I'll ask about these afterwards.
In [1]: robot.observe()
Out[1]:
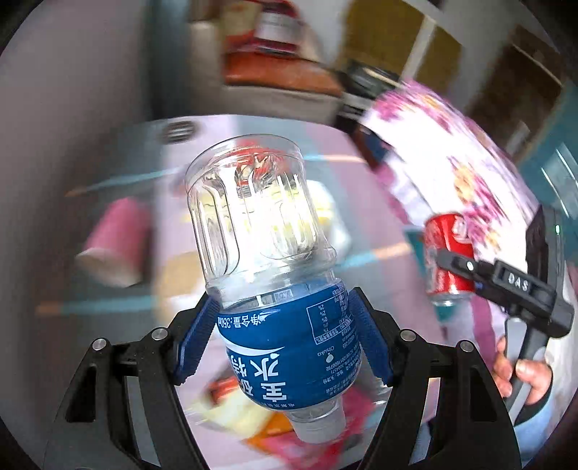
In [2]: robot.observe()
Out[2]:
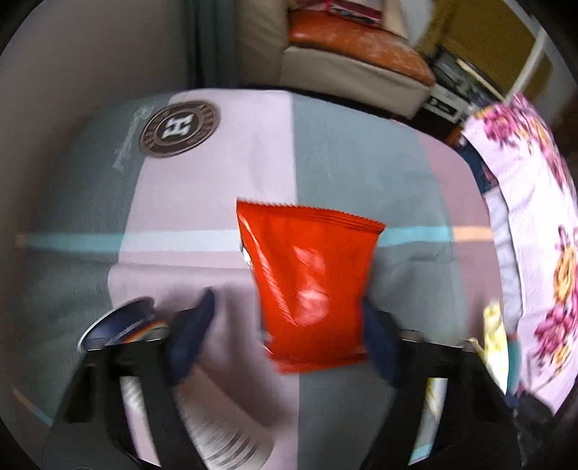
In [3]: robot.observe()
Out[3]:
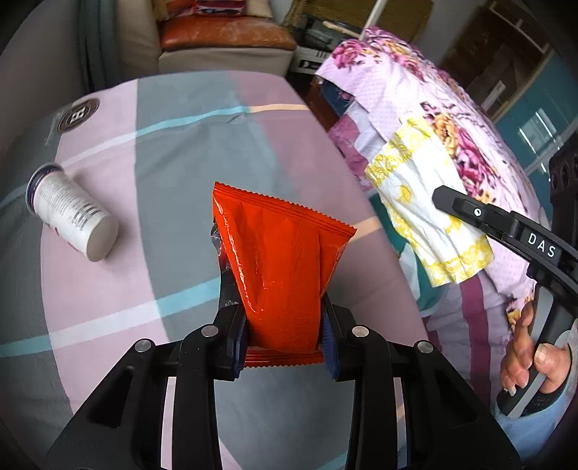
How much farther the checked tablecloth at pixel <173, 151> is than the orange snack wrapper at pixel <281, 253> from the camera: 10.7 centimetres.
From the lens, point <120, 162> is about 18.6 centimetres away.
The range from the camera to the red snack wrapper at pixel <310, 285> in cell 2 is 9.4 centimetres.
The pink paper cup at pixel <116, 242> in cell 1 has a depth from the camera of 18.9 centimetres.
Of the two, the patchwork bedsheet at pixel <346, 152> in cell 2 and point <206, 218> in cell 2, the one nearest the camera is point <206, 218> in cell 2.
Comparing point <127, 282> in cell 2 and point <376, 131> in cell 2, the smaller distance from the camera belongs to point <127, 282> in cell 2.
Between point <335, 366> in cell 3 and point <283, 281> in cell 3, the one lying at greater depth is point <283, 281> in cell 3.
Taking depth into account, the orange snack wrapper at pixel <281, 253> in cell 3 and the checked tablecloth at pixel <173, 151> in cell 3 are 18.8 centimetres apart.
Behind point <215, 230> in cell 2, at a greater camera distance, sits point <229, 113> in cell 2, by 3.9 centimetres.
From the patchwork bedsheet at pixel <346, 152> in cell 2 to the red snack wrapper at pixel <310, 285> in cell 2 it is 13.9 centimetres.
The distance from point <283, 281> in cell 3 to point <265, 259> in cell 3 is 1.3 centimetres.
